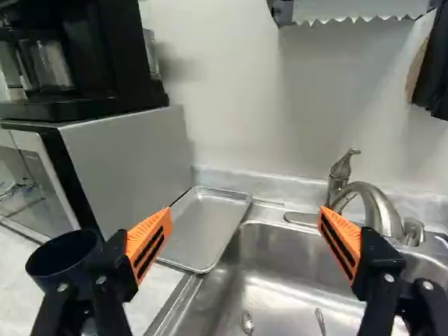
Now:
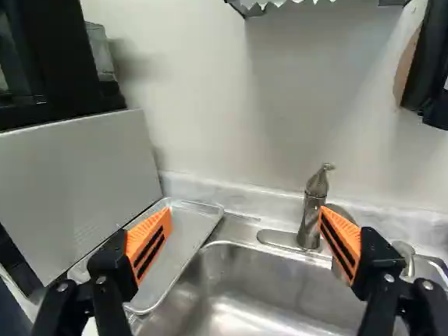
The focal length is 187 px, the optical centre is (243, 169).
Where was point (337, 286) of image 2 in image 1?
hidden
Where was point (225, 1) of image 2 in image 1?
[272, 15]
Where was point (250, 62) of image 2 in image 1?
[282, 65]
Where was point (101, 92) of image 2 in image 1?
[152, 90]
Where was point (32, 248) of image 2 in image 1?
[107, 220]
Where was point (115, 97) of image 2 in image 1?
[162, 94]
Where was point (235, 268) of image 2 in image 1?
[265, 245]
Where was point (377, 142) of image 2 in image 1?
[391, 133]
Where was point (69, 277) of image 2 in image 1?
hidden
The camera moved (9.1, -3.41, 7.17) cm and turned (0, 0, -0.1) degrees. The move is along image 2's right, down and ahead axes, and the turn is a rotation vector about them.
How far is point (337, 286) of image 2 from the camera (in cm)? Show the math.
In image 1: hidden, so can't triangulate
Depth by eye ≈ 42.8 cm
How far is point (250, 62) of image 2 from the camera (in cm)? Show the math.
In image 1: (282, 65)
Lens distortion: small
Without the rotation = (282, 65) rotated by (0, 0, 0.1) degrees = (282, 65)
Shift in x = 282 − 250 = 32 px
Pixels from centre = 282 − 243 = 39 px
Depth = (focal length × move right − pixels from centre × move ahead) ÷ shift = (187 × 9.1 − 39 × 7.17) ÷ 32 = (1701.7 − 279.63) ÷ 32 = 1422.07 ÷ 32 = 44.4 cm
